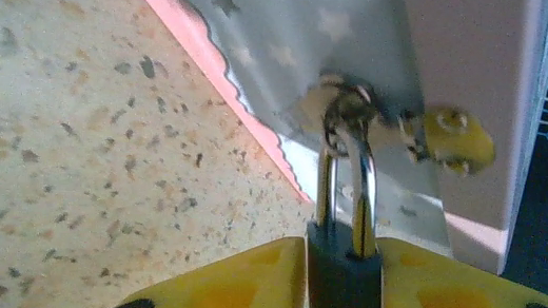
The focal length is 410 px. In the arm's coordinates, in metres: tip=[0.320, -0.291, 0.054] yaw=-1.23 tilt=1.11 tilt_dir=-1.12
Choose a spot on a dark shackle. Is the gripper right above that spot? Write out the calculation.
Dark shackle: pixel (342, 283)
Going straight down, the gripper lands at: (199, 208)
Gap right in the picture ≈ -0.014 m (measured parallel to the ground, though from here the point appears right of the landing spot)
Gap up in the picture ≈ 0.009 m (measured parallel to the ground, though from here the point appears below the landing spot)
Picture right, in the arm's axes = (cos(yaw), sin(yaw)) = (cos(-1.23), sin(-1.23)) = (0.334, -0.942)
Picture up, in the arm's axes = (-sin(yaw), cos(yaw)) = (0.942, 0.334)
Move = gap right × picture right + gap up × picture up = -0.014 × (0.334, -0.942) + 0.009 × (0.942, 0.334) = (0.004, 0.016) m
New position = tip + move = (0.320, -0.291) + (0.004, 0.016) = (0.324, -0.275) m
Distance to move = √(0.004² + 0.016²) = 0.016 m
Lined up (within 0.02 m)? 0.016 < 0.02, so yes
